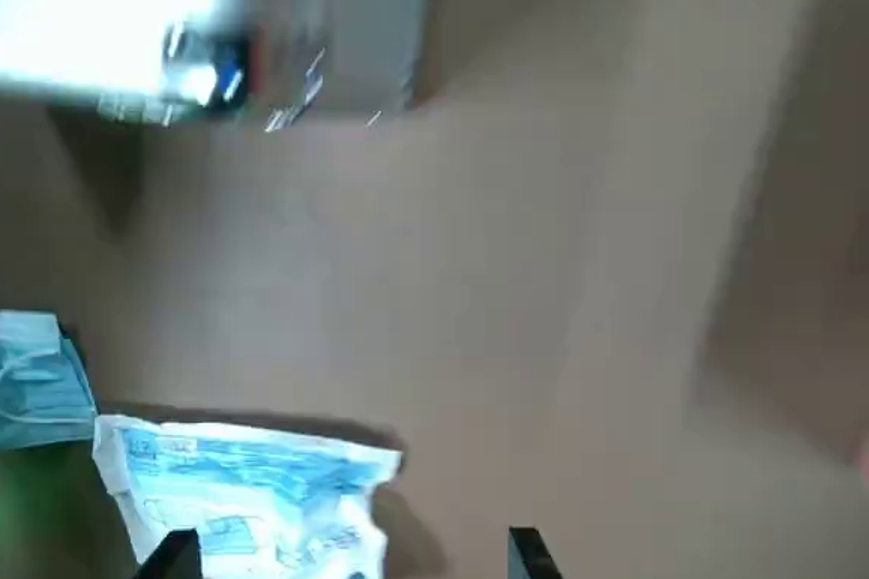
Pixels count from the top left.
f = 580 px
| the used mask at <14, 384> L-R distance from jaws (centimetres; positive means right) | -25.7 |
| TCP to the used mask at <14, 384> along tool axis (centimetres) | 24.9 |
